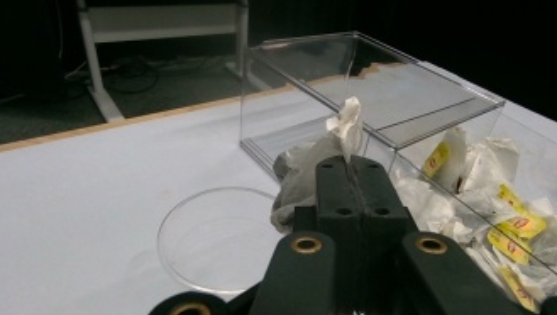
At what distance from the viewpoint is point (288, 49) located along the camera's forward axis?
1.225 feet

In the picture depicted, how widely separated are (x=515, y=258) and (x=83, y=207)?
33.5 cm

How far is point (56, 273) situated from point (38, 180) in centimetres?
11.0

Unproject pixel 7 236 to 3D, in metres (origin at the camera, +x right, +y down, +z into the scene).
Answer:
(-0.198, 0.058, 0.285)

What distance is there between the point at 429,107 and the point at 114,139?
0.328 metres

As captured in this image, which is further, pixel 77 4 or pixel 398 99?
pixel 77 4

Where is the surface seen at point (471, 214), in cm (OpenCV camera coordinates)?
(14.2, 4.2, 25.8)

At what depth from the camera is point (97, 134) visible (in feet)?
1.307

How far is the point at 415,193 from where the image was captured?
27.0 centimetres

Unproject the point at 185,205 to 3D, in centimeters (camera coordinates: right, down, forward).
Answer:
(-4.8, 2.5, 19.5)

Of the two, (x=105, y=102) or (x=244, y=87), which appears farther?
(x=105, y=102)

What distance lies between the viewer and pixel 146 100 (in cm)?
175.8

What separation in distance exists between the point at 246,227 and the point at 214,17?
183.0cm

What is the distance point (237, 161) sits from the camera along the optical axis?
384 mm

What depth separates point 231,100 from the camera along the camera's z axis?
0.502 m

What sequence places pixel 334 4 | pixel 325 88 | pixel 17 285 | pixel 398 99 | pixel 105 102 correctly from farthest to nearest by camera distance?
1. pixel 334 4
2. pixel 105 102
3. pixel 325 88
4. pixel 398 99
5. pixel 17 285

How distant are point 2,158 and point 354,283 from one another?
1.261ft

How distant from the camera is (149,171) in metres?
0.358

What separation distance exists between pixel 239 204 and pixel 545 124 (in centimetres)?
55.3

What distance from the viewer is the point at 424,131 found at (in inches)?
9.85

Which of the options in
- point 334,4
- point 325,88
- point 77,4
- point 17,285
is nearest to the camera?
point 17,285

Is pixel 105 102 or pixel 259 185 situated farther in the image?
pixel 105 102

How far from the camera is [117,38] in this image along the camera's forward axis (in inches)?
64.83
